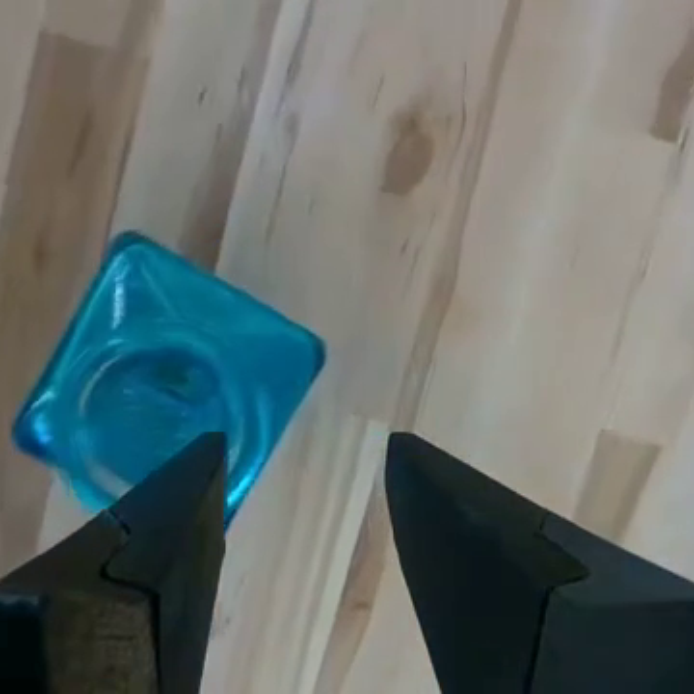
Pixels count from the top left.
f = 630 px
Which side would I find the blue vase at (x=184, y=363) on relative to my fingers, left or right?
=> The blue vase at (x=184, y=363)? left.
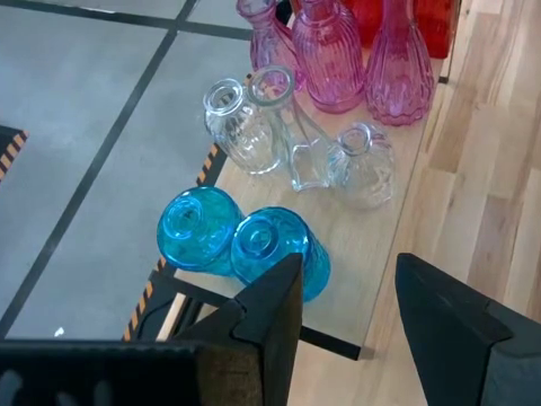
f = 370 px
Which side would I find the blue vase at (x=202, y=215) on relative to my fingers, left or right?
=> The blue vase at (x=202, y=215)? left.
